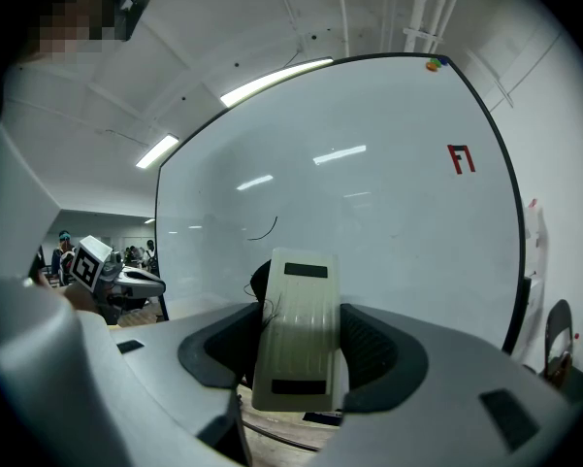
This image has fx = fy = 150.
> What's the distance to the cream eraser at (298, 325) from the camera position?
8.3 cm.
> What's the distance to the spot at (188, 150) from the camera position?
46.5 cm.
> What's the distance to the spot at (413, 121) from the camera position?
18.7 cm.
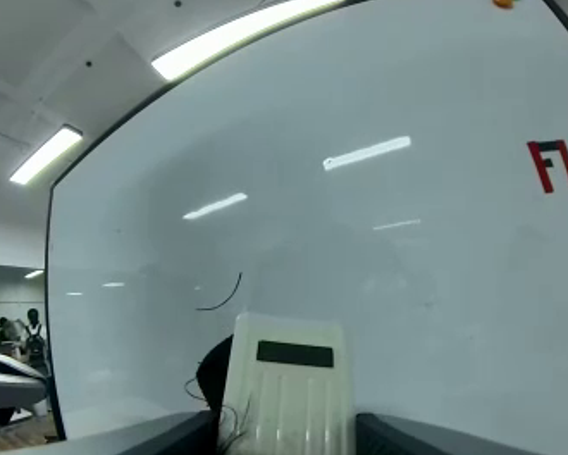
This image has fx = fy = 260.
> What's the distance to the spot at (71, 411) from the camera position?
45.0 cm.
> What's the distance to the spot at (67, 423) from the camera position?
45.6 cm.
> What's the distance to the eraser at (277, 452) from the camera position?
6.8 cm.
